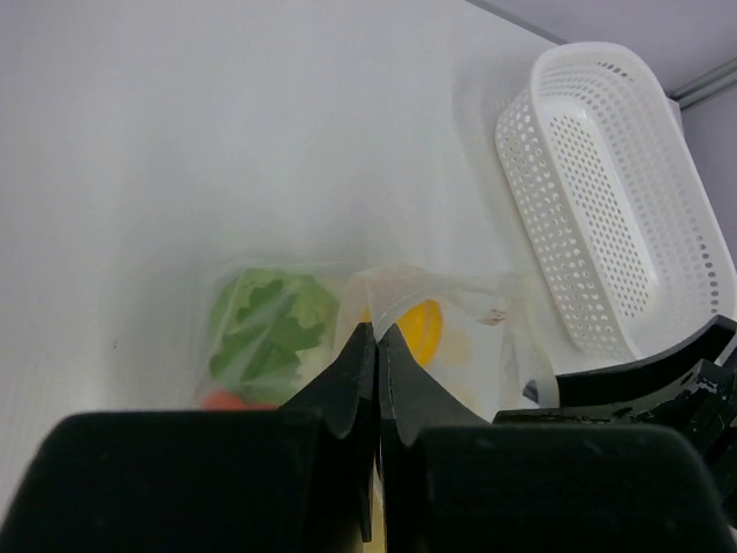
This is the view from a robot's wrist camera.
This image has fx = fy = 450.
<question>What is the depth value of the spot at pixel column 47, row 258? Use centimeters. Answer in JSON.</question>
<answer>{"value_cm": 29.6}</answer>
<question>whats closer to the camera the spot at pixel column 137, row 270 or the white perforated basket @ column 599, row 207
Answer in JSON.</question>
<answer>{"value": "spot at pixel column 137, row 270"}</answer>
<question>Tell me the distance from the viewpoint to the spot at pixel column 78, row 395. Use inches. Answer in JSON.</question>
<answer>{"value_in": 11.4}</answer>
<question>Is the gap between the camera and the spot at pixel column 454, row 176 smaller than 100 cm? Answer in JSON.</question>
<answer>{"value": true}</answer>
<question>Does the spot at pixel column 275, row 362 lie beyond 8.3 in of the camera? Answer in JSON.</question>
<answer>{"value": true}</answer>
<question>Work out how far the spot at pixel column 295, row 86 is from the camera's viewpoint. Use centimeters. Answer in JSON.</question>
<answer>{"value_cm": 40.5}</answer>
